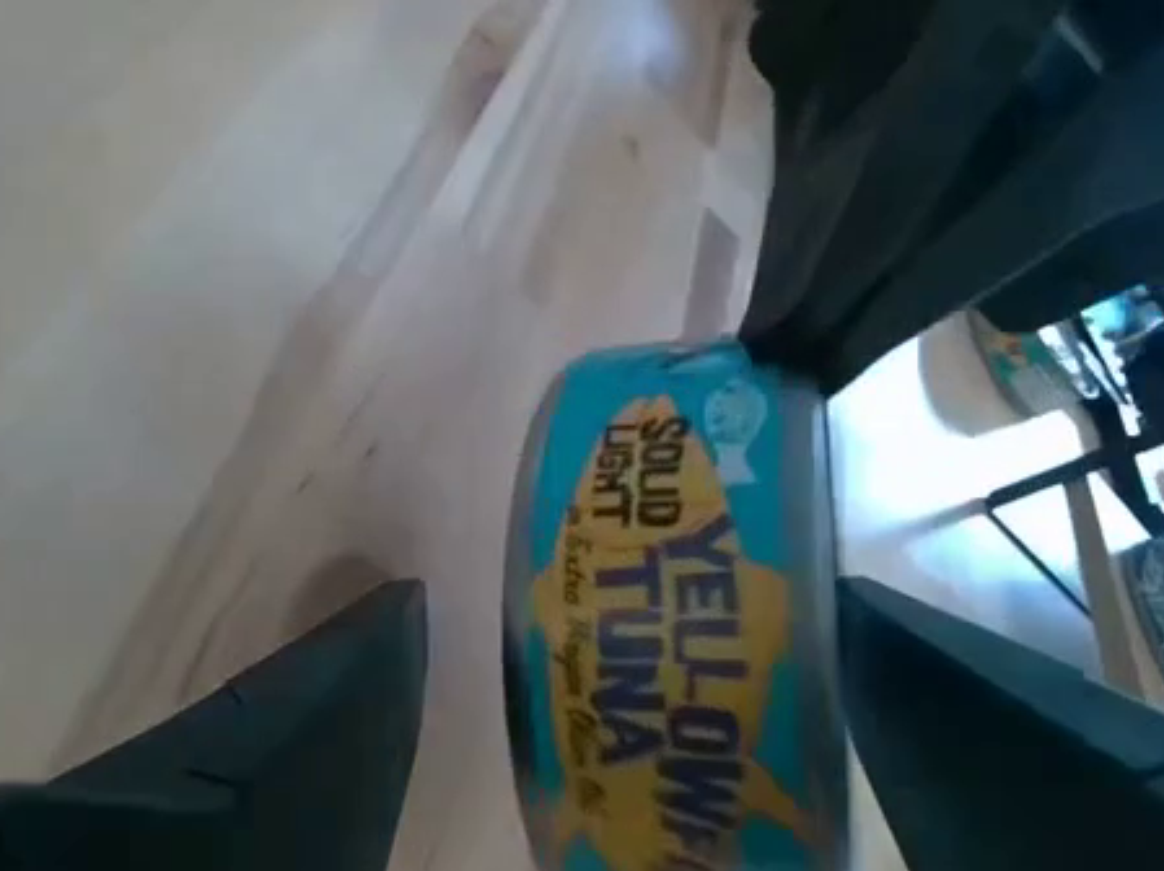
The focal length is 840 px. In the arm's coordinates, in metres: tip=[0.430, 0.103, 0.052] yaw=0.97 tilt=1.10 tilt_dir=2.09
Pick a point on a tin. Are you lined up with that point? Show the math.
Tin: at (688, 677)
Where the gripper would land, going straight down: (642, 608)
Offset right in the picture ≈ -0.009 m (measured in the arm's xy plane; from this camera angle, the point appears right of the landing spot)
Offset up in the picture ≈ -0.015 m
Picture right, in the arm's axes = (cos(yaw), sin(yaw)) = (cos(0.97), sin(0.97)) = (0.565, 0.825)
Picture up, in the arm's axes = (-sin(yaw), cos(yaw)) = (-0.825, 0.565)
Move = offset right × picture right + offset up × picture up = -0.009 × (0.565, 0.825) + (-0.015) × (-0.825, 0.565) = (0.007, -0.016) m
New position = tip + move = (0.430, 0.103) + (0.007, -0.016) = (0.437, 0.087) m
Distance to move = √(0.007² + (-0.016)²) = 0.017 m
Lined up (within 0.02 m)? 0.017 < 0.02, so yes
